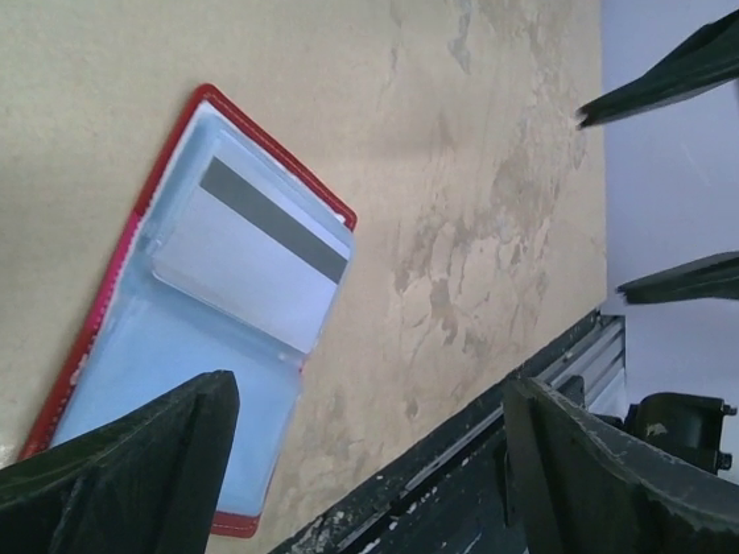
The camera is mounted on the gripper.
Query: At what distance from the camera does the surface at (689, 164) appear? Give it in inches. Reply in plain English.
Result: The surface at (689, 164) lies at roughly 25.8 inches from the camera.
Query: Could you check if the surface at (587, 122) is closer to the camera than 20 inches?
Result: yes
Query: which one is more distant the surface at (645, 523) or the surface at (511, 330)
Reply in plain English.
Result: Seen from the camera, of the surface at (645, 523) and the surface at (511, 330) the further one is the surface at (511, 330).
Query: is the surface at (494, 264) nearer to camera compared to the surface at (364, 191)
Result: no
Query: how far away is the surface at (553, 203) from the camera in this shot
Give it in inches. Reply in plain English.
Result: The image puts the surface at (553, 203) at a depth of 21.3 inches.
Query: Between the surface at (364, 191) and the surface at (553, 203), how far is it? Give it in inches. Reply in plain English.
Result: The surface at (364, 191) lies at a distance from the surface at (553, 203) of about 11.6 inches.
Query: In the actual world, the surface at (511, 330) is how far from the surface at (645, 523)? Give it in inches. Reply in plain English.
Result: Taking depth into account, the surface at (511, 330) and the surface at (645, 523) are 16.2 inches apart.
